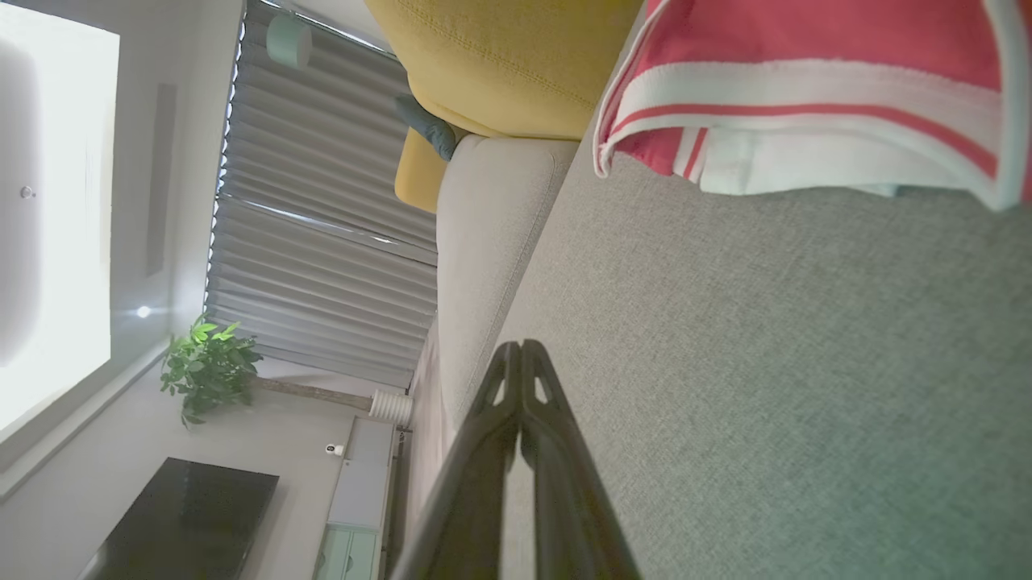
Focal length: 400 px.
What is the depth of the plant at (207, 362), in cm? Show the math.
Actual span: about 68.1 cm
Edges: (192, 325), (223, 403)
Span in the image = sqrt((223 - 192)^2 + (403 - 325)^2) = 84 px
Distance from the camera = focal length * actual span / span in the image = 400 * 68.1 / 84 = 324.3 cm
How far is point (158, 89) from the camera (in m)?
2.642
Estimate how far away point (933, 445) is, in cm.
9.4
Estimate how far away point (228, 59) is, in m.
2.918
